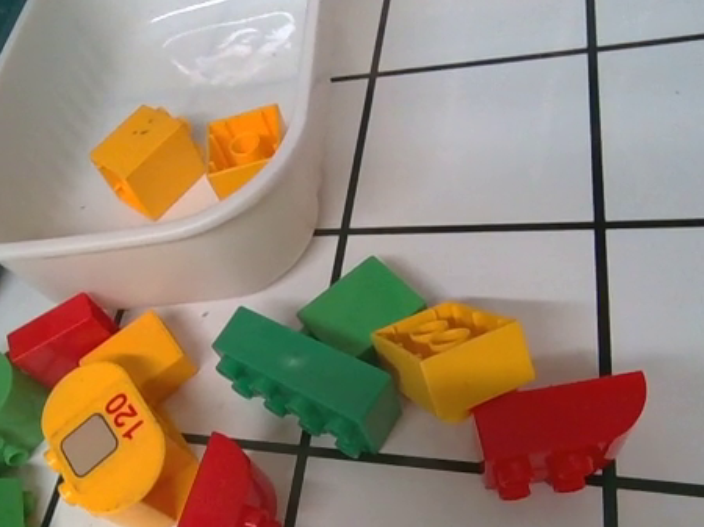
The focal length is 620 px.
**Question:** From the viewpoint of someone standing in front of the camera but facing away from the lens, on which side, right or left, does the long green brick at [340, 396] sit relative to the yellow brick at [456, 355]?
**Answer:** left

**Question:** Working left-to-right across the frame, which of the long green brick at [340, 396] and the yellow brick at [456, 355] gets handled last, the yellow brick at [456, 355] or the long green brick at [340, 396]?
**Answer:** the yellow brick

